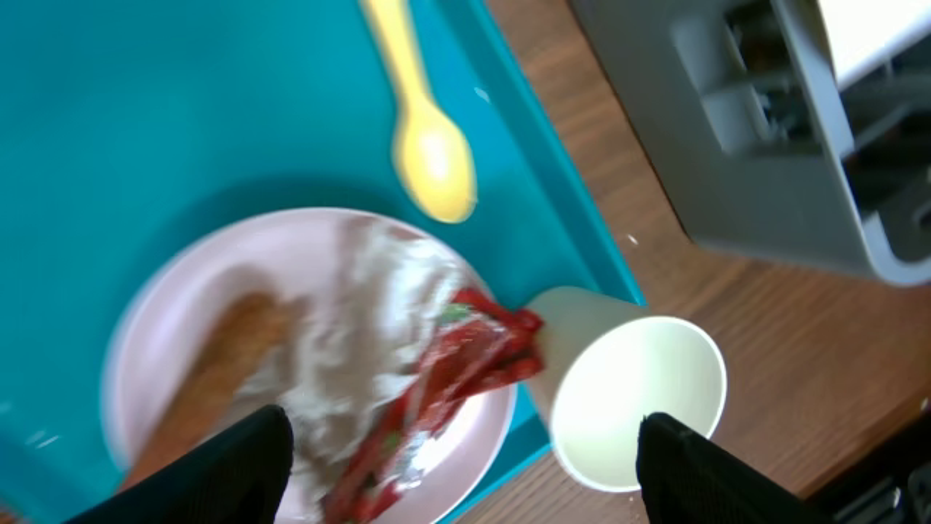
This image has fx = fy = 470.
The straight-line distance between the gripper tips and the grey dish rack at [790, 157] is 17 cm.
Comparing the pale pink-white plate at [272, 253] with the teal tray at [198, 111], the fingertips are nearer to the pale pink-white plate.
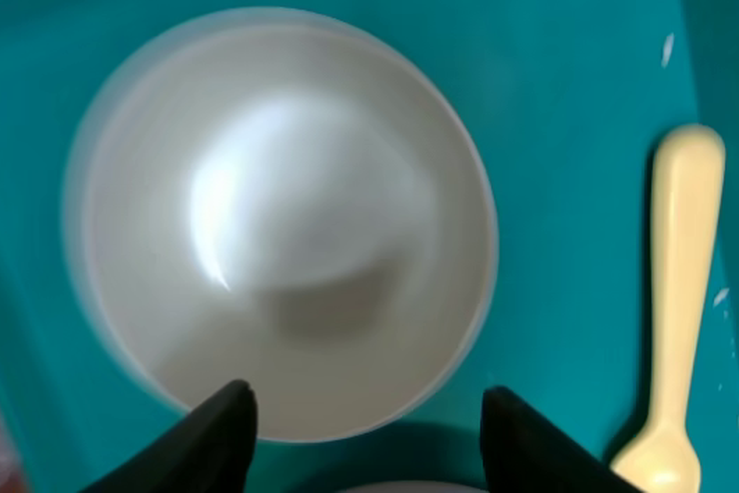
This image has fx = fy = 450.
The straight-line distance between the gripper tips and the teal tray at [540, 60] is 14 cm.
